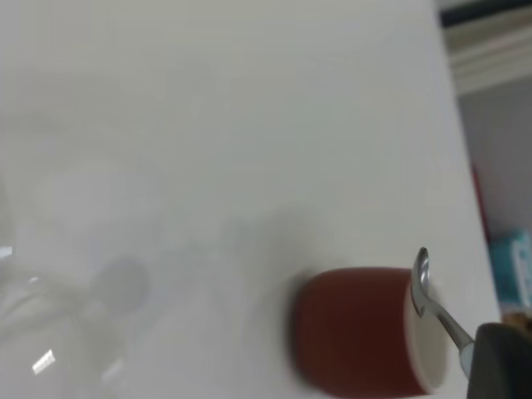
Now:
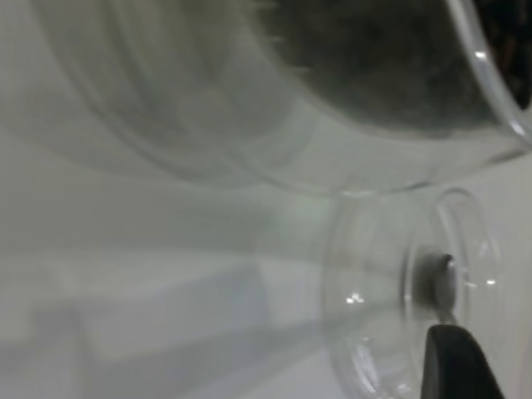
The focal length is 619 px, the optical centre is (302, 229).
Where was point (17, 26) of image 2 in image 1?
out of view
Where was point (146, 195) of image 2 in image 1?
out of view
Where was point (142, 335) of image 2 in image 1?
out of view
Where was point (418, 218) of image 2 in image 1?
[40, 305]
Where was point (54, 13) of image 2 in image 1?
out of view
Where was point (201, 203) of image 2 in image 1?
out of view
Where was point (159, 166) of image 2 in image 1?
out of view
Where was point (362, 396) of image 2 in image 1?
out of view
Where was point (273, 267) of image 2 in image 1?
out of view
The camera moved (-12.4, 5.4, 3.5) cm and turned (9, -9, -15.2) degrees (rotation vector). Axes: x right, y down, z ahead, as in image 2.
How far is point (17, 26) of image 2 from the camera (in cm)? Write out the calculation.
In image 1: out of view, so can't triangulate
Depth: about 11.7 cm
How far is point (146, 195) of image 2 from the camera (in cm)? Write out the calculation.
In image 1: out of view, so can't triangulate
Depth: about 14.0 cm
